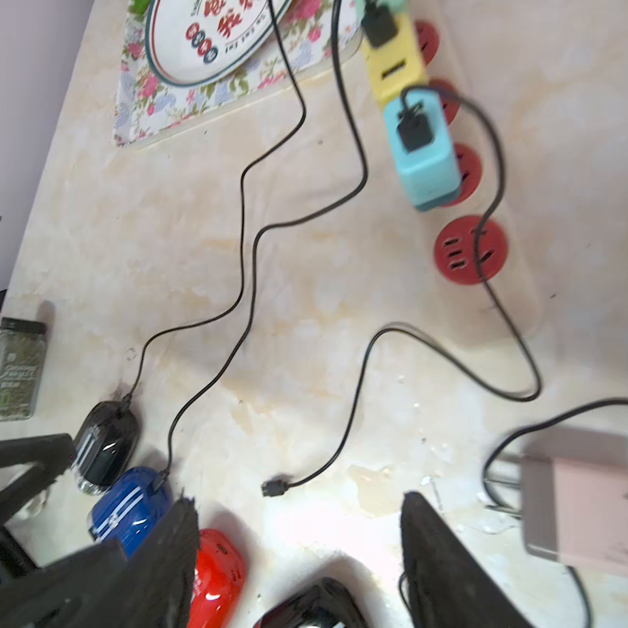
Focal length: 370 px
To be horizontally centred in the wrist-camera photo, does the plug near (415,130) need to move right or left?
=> left
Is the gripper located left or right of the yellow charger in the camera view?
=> left
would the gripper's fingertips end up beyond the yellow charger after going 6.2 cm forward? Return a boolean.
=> false
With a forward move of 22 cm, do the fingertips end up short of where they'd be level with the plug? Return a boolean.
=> false
